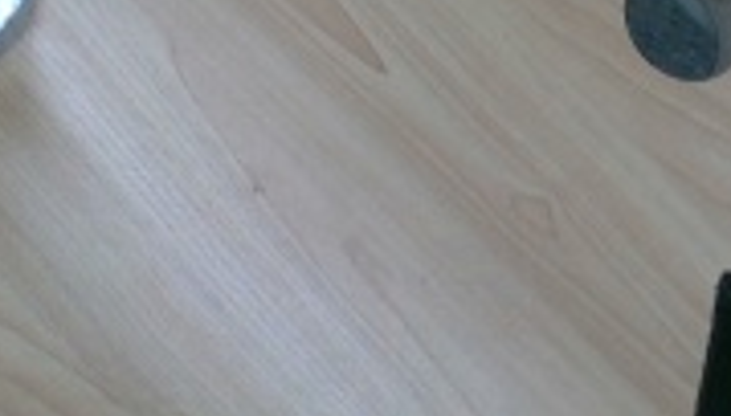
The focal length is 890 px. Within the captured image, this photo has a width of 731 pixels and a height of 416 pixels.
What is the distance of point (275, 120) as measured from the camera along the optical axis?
306 millimetres

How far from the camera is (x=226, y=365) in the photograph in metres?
0.286

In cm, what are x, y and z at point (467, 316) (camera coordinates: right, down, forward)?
(3.4, 3.7, 31.0)

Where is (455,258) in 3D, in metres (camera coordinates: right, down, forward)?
(0.030, 0.018, 0.313)

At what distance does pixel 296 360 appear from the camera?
0.292m

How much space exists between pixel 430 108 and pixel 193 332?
115 millimetres

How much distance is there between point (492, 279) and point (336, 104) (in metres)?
0.081

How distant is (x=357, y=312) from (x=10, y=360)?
0.376 feet

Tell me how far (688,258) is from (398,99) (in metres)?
0.119

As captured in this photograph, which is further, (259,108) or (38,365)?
(259,108)

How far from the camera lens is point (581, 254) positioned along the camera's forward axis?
325 millimetres

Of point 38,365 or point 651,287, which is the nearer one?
point 38,365

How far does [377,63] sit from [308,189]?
53mm

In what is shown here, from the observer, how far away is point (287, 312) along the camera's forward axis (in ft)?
0.966

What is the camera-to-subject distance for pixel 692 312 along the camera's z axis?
0.331 metres

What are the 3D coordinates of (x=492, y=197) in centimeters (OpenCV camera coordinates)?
(4.3, -0.3, 32.0)

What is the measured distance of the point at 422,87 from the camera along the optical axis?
0.321 meters

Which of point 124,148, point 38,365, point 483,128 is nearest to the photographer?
point 38,365

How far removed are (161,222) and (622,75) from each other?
0.580 ft

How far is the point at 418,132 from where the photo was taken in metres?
0.318

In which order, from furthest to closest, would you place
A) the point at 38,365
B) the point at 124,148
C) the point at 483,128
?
the point at 483,128 → the point at 124,148 → the point at 38,365

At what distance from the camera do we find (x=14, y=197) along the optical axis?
0.279 m
